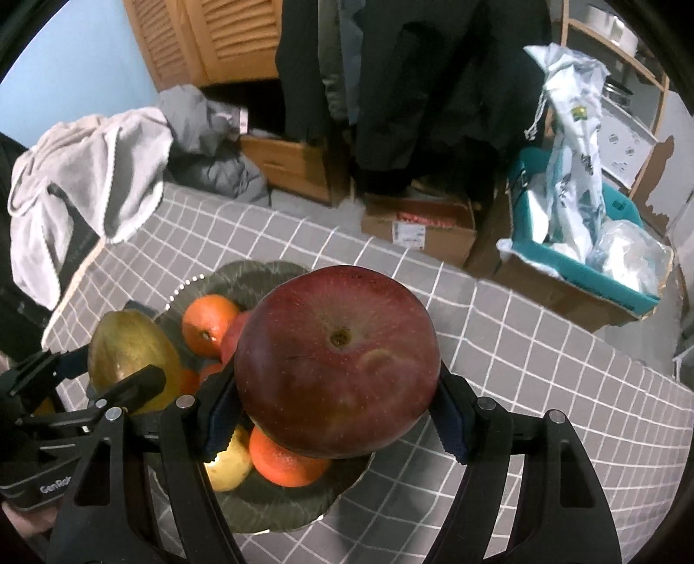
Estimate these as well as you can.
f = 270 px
Depth of the spot at (533,374) from the viewer? Use a full sentence.

The camera is separated from the spot at (533,374) by 19.4 cm.

From where this photo was taken, how far away is the dark red apple seen at (338,360)? Use a full sentence.

In this image, the depth of the dark red apple seen at (338,360) is roughly 7.5 cm.

